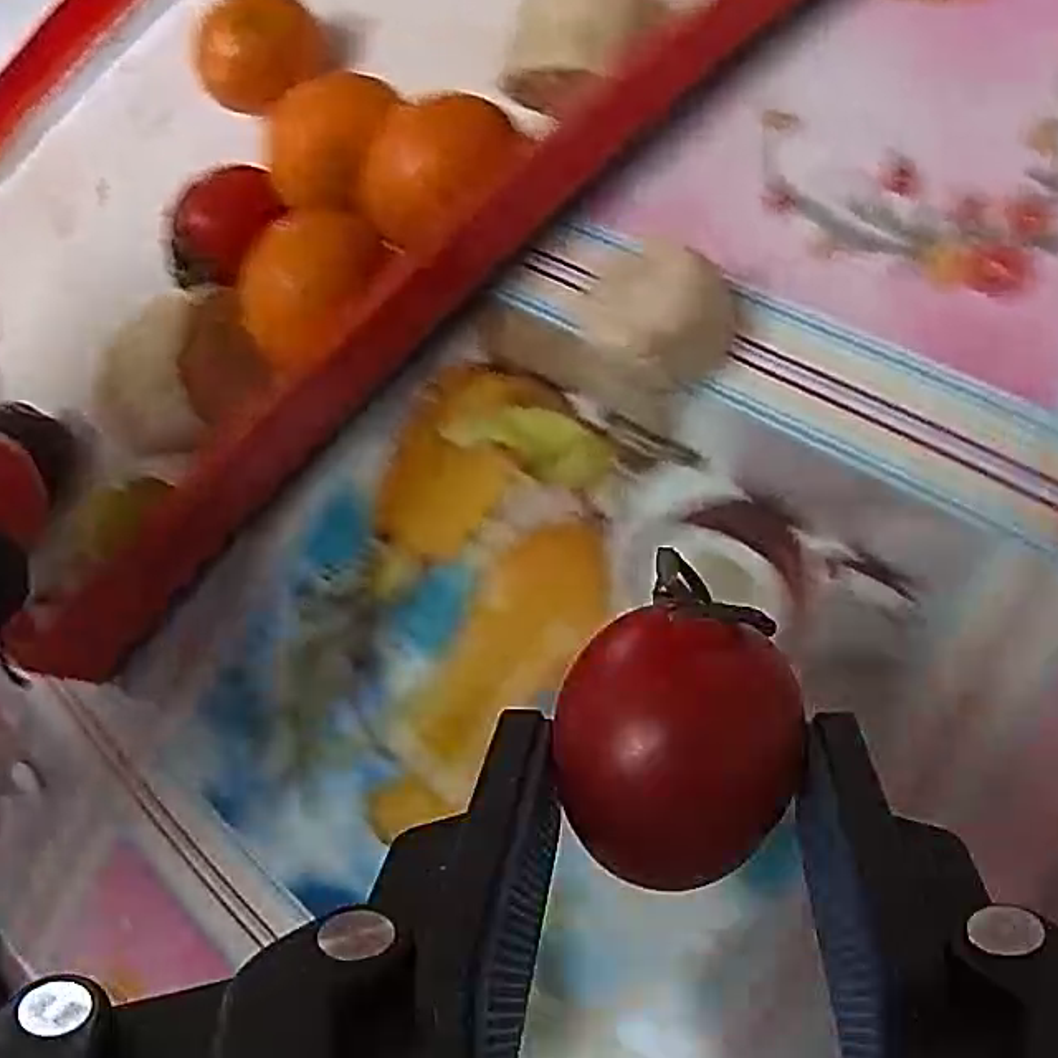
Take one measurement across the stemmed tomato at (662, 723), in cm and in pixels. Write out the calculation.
True span: about 3.0 cm
Opposite edges: (575, 656), (784, 818)
Apparent span = sqrt((784 - 575)^2 + (818 - 656)^2) = 264 px
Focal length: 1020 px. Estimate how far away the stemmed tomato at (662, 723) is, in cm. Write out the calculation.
Distance = focal length * true span / apparent span = 1020 * 3.0 / 264 = 11.6 cm
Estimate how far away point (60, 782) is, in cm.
21.0
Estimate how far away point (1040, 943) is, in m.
0.08
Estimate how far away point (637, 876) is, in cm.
11.2
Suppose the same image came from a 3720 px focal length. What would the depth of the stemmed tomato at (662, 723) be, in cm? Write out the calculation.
Distance = focal length * true span / apparent span = 3720 * 3.0 / 264 = 42.3 cm
